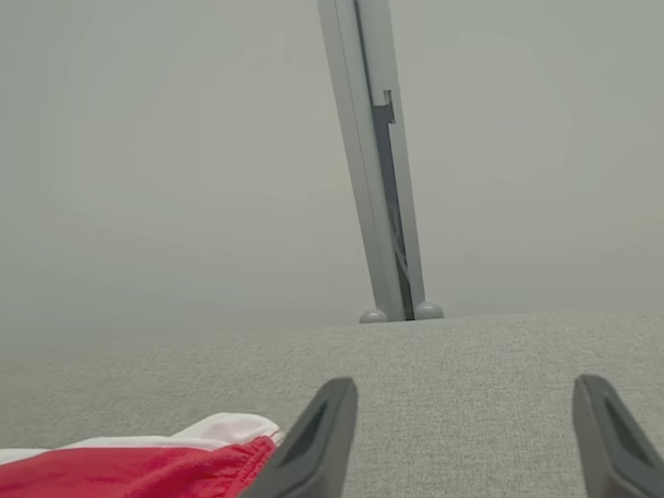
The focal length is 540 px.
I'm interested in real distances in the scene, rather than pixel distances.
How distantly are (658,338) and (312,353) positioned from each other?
234 millimetres

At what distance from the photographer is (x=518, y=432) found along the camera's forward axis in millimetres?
250

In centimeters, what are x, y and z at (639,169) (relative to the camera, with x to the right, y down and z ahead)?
(35.7, -10.0, 59.3)

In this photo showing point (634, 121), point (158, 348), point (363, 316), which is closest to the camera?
point (158, 348)

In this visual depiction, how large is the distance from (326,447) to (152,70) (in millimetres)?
676

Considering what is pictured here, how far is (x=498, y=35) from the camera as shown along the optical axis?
1.956 feet

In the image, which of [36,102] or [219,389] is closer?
[219,389]

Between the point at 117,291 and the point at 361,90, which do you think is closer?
the point at 361,90

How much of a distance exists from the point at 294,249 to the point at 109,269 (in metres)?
0.252

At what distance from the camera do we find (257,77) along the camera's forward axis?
2.195ft

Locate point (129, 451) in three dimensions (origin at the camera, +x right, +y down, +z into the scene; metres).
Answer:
(-0.085, 0.086, 0.238)

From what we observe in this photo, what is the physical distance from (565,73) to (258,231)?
0.410 metres

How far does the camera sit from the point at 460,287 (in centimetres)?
69.9

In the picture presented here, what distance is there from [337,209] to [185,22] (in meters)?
0.249

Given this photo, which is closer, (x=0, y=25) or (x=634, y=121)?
(x=634, y=121)

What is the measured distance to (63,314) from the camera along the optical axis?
830 millimetres

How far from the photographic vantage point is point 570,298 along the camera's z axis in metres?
0.664

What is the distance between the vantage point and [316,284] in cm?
73.3

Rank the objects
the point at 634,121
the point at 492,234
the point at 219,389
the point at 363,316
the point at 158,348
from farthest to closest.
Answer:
the point at 363,316 > the point at 492,234 > the point at 634,121 > the point at 158,348 > the point at 219,389

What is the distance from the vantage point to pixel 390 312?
72.5cm

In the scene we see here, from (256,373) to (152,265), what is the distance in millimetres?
456

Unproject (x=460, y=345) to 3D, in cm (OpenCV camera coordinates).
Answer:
(8.5, 6.4, 35.0)

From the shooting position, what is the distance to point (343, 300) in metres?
0.732
